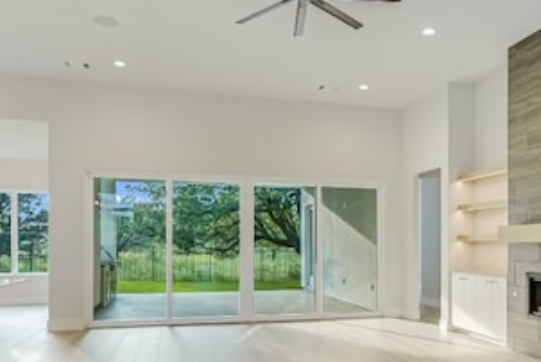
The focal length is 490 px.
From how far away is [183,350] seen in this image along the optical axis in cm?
574

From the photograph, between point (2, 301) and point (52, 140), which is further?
point (2, 301)

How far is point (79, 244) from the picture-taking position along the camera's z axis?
24.1ft

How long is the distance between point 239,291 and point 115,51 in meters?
3.82

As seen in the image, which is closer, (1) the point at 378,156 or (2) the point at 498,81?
(2) the point at 498,81

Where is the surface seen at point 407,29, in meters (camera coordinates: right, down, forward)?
(1.51, -1.62, 5.34)

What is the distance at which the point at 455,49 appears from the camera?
584 centimetres

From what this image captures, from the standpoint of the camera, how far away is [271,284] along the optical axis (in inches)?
312

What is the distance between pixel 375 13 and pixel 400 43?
88 cm

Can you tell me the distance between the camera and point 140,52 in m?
6.34

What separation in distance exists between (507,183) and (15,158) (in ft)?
31.5

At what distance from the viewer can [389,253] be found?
317 inches

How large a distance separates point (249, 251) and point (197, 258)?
801 millimetres

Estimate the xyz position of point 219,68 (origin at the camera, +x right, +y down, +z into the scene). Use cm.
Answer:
(-62, -144, 679)

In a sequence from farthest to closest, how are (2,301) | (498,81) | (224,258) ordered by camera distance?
(2,301) → (224,258) → (498,81)

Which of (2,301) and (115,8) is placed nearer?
(115,8)

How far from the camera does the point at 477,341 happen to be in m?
5.87

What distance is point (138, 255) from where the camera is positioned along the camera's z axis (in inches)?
303

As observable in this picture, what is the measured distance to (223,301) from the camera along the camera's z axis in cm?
780

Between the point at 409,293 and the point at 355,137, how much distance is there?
2750mm

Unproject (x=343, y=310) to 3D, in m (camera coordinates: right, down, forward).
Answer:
(1.24, 2.18, 7.97)

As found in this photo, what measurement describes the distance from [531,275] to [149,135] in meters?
5.60

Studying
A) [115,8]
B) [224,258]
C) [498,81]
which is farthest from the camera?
[224,258]
